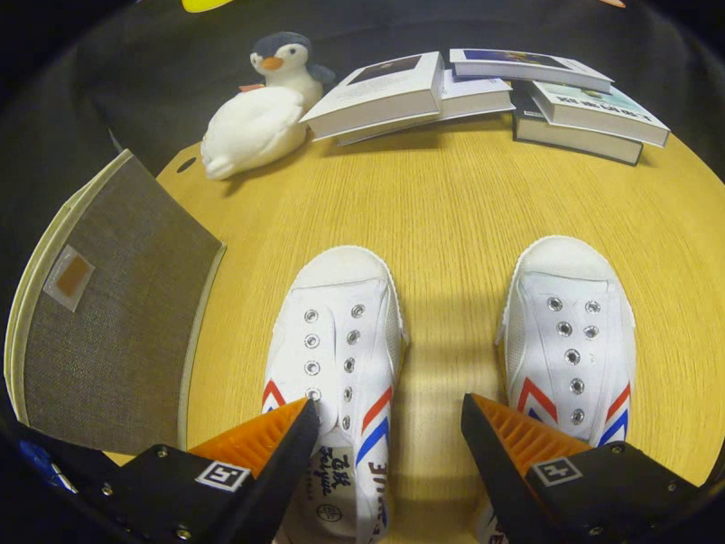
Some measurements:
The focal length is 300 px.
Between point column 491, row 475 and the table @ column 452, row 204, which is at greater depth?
the table @ column 452, row 204

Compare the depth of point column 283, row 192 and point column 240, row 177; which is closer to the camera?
point column 283, row 192

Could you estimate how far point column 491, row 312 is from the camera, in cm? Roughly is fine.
~20cm

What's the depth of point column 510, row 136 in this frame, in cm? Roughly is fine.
~30cm

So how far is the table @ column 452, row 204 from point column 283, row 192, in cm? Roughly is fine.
~21cm

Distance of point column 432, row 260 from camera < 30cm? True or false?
true

